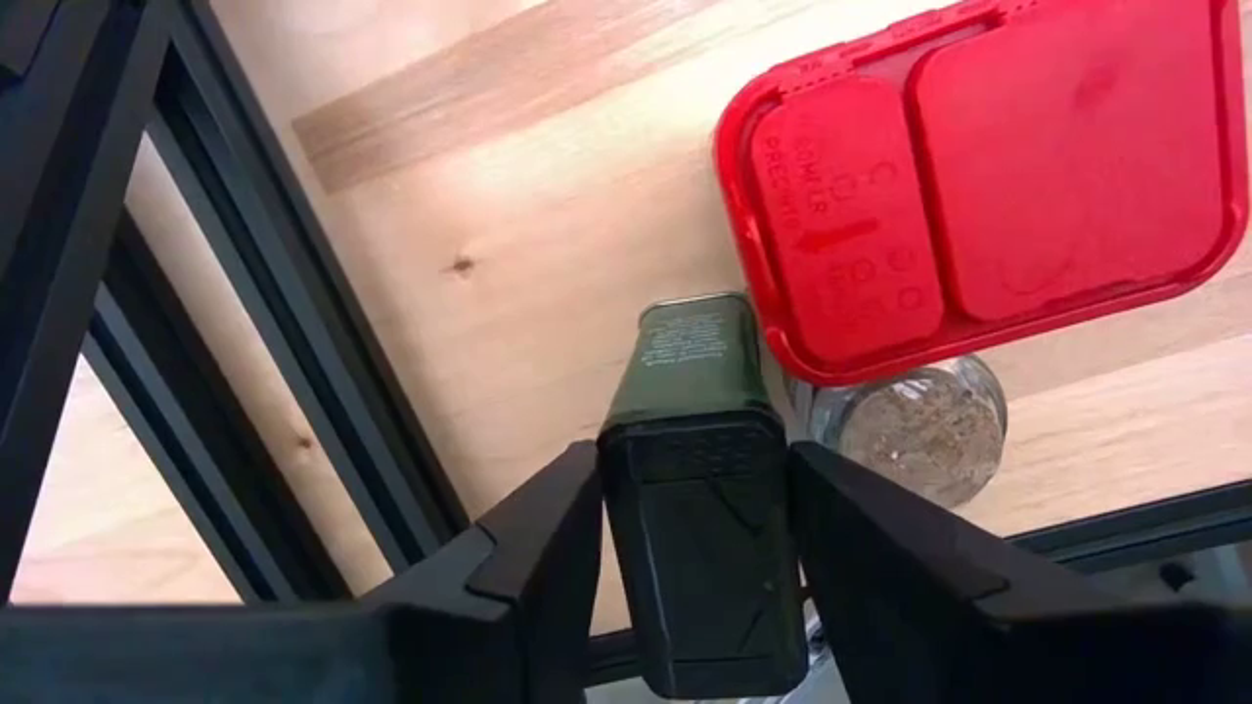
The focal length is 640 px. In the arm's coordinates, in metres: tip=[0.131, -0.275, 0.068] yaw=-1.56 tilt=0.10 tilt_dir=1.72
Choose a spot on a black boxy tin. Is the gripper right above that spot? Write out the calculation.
Black boxy tin: at (689, 372)
Where the gripper would land: (690, 468)
Offset right in the picture: about -0.001 m
Offset up in the picture: about 0.012 m
Picture right, in the arm's axes = (cos(yaw), sin(yaw)) = (cos(-1.56), sin(-1.56)) = (0.011, -1.000)
Picture up, in the arm's axes = (-sin(yaw), cos(yaw)) = (1.000, 0.011)
Move = offset right * picture right + offset up * picture up = -0.001 * (0.011, -1.000) + 0.012 * (1.000, 0.011) = (0.012, 0.001) m
Target = tip + move = (0.131, -0.275) + (0.012, 0.001) = (0.143, -0.274) m
Distance to move = sqrt(0.012^2 + 0.001^2) = 0.012 m
Lined up (within 0.02 m)? 0.012 < 0.02, so yes
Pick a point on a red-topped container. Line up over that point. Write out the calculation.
Red-topped container: at (998, 176)
Where the gripper would land: (690, 468)
Offset right in the picture: about 0.041 m
Offset up in the picture: about 0.049 m
Picture right, in the arm's axes = (cos(yaw), sin(yaw)) = (cos(-1.56), sin(-1.56)) = (0.011, -1.000)
Picture up, in the arm's axes = (-sin(yaw), cos(yaw)) = (1.000, 0.011)
Move = offset right * picture right + offset up * picture up = 0.041 * (0.011, -1.000) + 0.049 * (1.000, 0.011) = (0.049, -0.040) m
Target = tip + move = (0.131, -0.275) + (0.049, -0.040) = (0.180, -0.315) m
Distance to move = sqrt(0.049^2 + (-0.040)^2) = 0.063 m
Lined up to begin with (within 0.02 m)? 0.063 >= 0.02, so no
